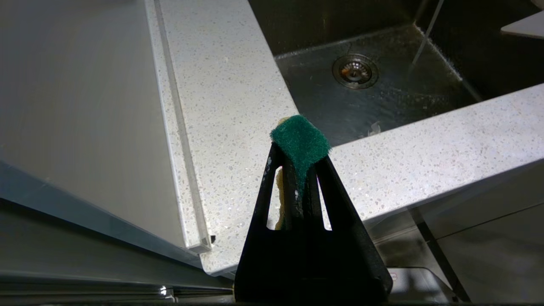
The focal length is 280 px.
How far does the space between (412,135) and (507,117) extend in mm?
134

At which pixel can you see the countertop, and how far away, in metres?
(237, 106), 0.391 metres

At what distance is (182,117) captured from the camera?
0.386 meters

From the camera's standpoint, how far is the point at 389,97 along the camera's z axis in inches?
26.61

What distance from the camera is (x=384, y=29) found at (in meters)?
0.763

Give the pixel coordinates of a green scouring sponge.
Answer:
[301,140]

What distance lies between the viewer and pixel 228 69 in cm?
42.7

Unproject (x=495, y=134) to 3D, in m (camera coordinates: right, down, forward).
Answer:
(0.287, -0.029, 0.351)

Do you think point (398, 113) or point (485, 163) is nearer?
point (485, 163)

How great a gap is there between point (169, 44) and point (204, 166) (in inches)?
9.59

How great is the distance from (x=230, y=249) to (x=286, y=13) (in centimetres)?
55.9

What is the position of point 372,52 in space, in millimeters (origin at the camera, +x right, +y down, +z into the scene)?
(271, -283, 746)

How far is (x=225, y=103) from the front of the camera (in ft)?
1.295

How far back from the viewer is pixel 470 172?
32.9 cm

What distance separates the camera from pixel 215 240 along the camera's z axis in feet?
0.994

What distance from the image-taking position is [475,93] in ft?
2.206

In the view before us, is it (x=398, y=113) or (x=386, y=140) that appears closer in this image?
(x=386, y=140)

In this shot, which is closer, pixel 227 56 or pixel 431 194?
pixel 431 194
